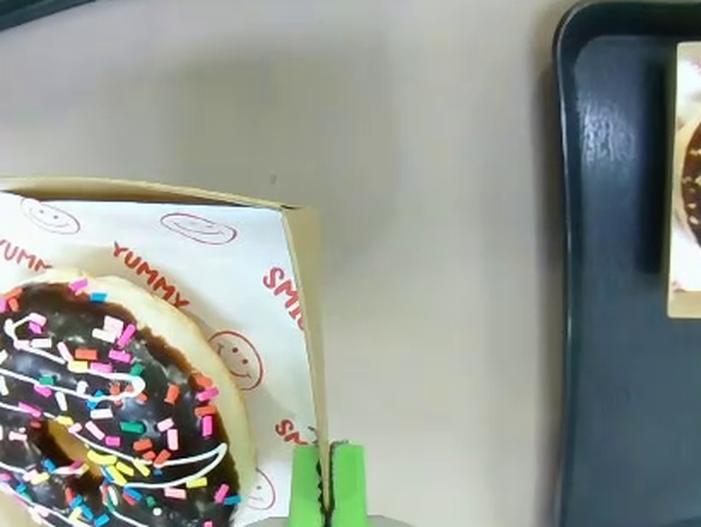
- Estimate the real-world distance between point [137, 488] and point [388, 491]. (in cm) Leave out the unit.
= 26.3
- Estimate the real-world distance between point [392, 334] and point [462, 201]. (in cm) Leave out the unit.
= 8.5
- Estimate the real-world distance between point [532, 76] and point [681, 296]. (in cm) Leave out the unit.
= 14.6
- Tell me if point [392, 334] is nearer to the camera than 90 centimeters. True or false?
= True.
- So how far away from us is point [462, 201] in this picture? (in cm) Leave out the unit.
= 32.4
